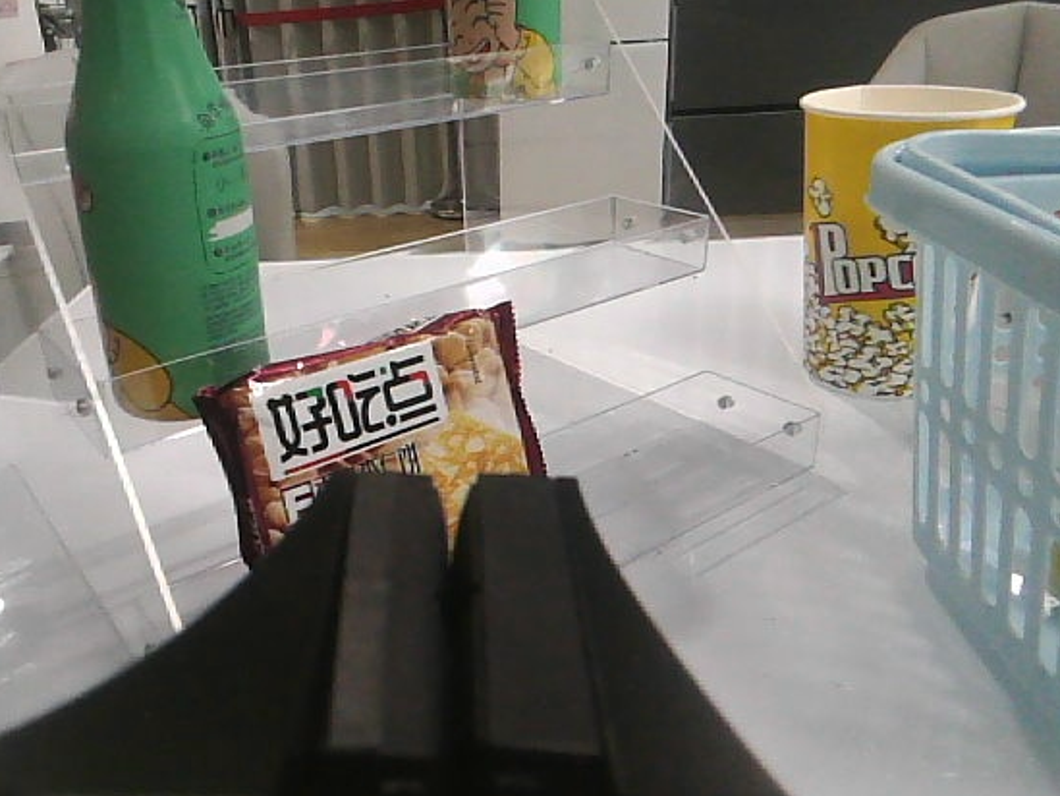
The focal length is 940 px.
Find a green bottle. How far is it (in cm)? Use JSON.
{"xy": [167, 196], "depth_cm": 35.1}
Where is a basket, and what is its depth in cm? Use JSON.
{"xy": [995, 350], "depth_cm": 33.9}
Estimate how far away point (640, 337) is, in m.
0.711
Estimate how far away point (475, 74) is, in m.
0.520
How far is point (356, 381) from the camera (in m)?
0.368
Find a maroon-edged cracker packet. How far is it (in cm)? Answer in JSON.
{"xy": [379, 424], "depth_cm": 37.2}
